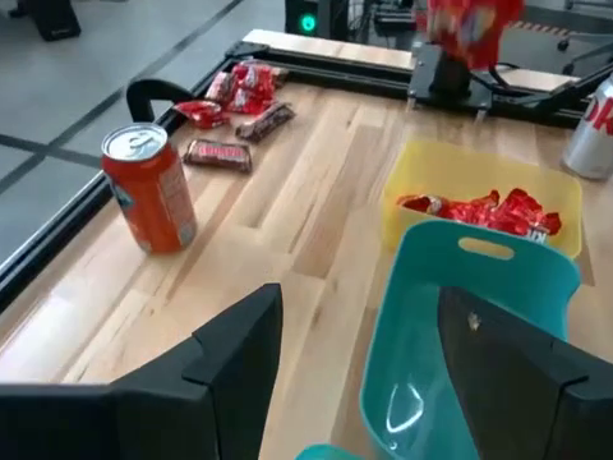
Looking at the picture, what's the actual width of the red can near column 141, row 159?
0.061 meters
How far does the camera sit from the red can near column 141, row 159?
0.346 meters
What's the end-to-end length of the red can near column 141, row 159?
0.129 meters
distance from the yellow bin near column 442, row 170 to the red can near column 141, row 159?
0.324 meters
